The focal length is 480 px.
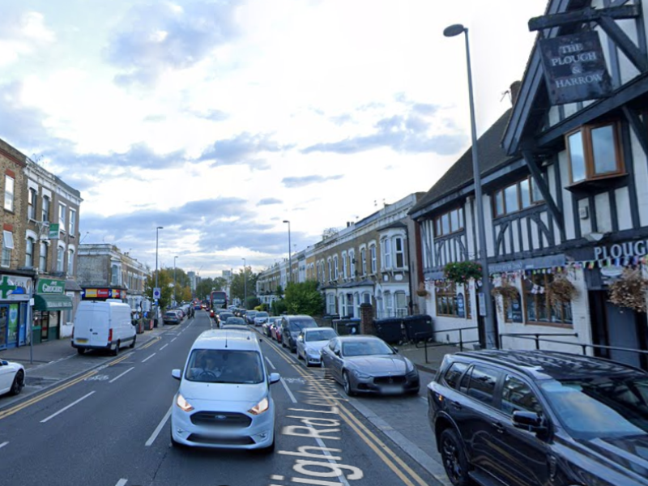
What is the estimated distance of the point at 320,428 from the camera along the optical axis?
9.11 m

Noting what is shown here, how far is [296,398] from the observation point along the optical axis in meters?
12.0

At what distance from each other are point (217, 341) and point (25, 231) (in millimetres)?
21971

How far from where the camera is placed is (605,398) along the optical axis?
4.83 m

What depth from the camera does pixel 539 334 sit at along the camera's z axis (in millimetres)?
13672

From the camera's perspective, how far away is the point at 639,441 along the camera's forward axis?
13.9ft

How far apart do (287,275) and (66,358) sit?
48.5 metres

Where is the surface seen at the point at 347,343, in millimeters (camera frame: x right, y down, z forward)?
(675, 2949, 13930)

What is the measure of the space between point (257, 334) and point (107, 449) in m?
33.1

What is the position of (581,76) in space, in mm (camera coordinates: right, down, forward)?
(6310, -4071, 11648)

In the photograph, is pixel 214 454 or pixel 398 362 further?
pixel 398 362

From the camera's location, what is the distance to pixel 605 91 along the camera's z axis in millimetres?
11430

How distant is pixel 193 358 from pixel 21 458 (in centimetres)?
286

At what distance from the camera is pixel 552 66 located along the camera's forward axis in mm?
11695

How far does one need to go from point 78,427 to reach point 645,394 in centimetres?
926

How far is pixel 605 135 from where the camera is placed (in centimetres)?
1222

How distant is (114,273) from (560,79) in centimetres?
5264

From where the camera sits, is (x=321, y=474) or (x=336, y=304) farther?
(x=336, y=304)

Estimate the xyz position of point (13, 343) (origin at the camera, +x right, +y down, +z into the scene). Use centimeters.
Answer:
(-1588, 515, 2434)

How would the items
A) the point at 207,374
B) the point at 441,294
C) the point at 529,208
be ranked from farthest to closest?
the point at 441,294 > the point at 529,208 > the point at 207,374

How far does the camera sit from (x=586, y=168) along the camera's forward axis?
12.3 metres

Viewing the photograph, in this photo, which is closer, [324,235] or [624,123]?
[624,123]

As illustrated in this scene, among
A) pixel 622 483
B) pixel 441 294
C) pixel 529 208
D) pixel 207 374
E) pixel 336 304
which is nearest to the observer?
pixel 622 483
